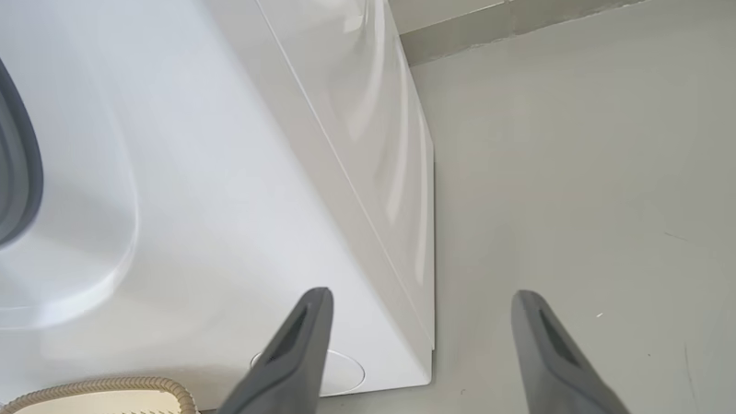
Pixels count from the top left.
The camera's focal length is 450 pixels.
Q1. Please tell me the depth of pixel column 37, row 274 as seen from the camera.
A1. 36.5 centimeters.

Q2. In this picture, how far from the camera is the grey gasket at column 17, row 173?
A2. 29.5 centimeters.

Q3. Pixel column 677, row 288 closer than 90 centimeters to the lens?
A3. Yes.

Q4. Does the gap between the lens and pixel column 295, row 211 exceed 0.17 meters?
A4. Yes.

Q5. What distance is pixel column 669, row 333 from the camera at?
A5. 39.1 centimeters.

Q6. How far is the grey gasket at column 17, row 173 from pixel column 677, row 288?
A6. 54.7 centimeters.

